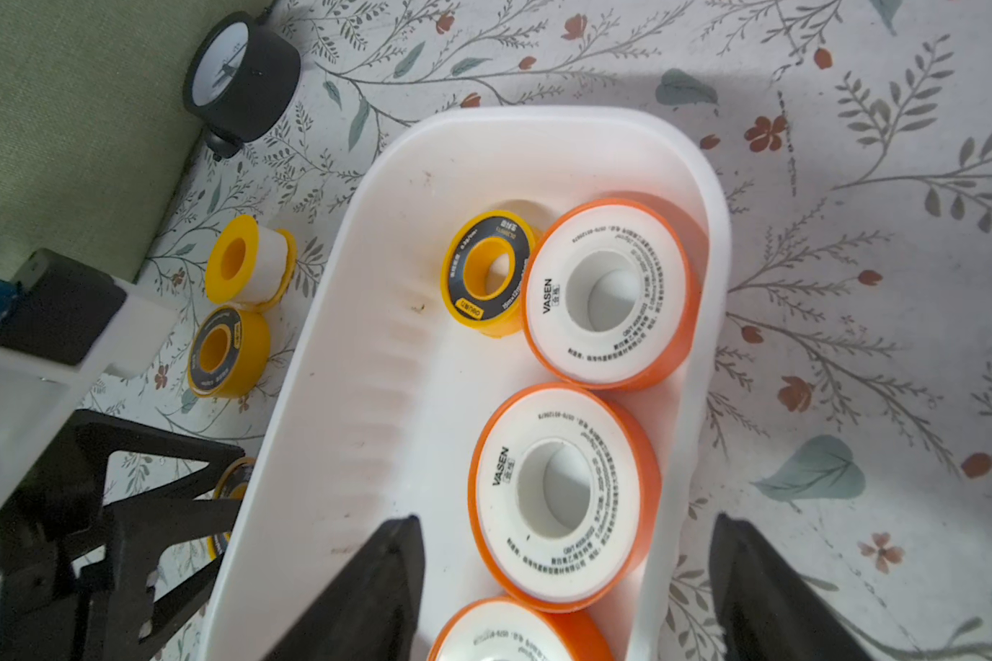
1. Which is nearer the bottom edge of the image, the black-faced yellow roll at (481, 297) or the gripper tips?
the gripper tips
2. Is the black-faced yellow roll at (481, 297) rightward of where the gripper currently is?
no
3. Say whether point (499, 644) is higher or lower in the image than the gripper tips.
lower
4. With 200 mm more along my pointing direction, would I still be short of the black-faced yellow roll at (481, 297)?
no
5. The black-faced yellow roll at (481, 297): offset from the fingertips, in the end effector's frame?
left: 40 mm / down: 22 mm / forward: 135 mm
